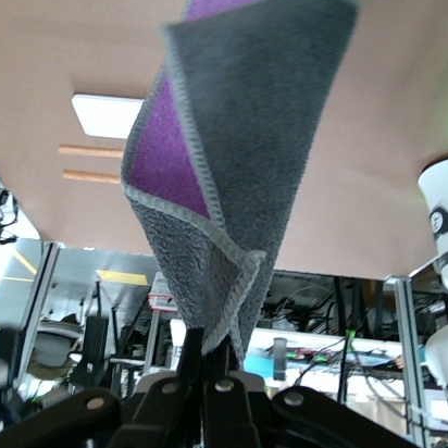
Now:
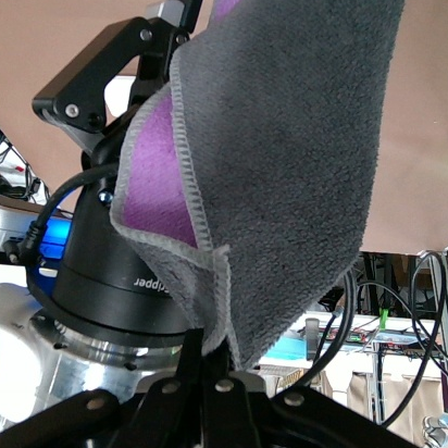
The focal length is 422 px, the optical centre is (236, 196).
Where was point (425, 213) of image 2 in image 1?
[391, 240]
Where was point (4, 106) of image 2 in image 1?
out of view
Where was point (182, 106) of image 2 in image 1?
moved
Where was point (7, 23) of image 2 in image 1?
out of view
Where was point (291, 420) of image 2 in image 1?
on the gripper
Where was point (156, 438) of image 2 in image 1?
on the gripper
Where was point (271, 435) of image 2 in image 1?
on the gripper
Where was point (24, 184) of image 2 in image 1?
out of view
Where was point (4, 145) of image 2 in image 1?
out of view
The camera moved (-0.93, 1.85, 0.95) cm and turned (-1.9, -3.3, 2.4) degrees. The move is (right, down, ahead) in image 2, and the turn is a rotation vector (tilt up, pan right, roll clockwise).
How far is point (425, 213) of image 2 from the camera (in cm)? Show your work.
Match in image 1: (391, 240)
Lens distortion: small
Corrected for the turn = (391, 240) rotated by (1.9, 3.3, -2.4) degrees = (420, 220)
Shift in y = 220 - 213 = 7 px, too small to triangulate
Depth by eye ≈ 107.3 cm
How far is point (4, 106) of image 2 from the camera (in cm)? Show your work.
Match in image 1: out of view, so can't triangulate
Depth by eye ≈ 81.8 cm
